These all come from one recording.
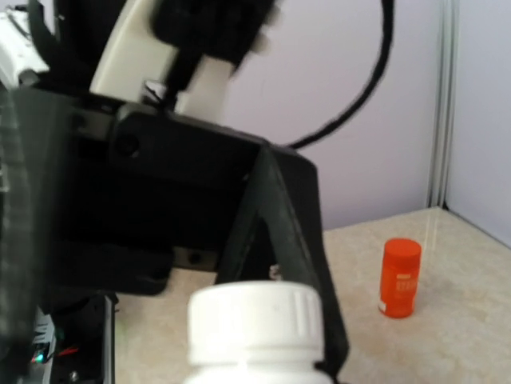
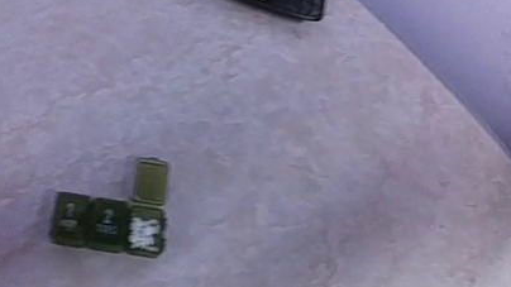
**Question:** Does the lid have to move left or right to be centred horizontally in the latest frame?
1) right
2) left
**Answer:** 1)

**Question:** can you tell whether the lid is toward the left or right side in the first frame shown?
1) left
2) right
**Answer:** 2)

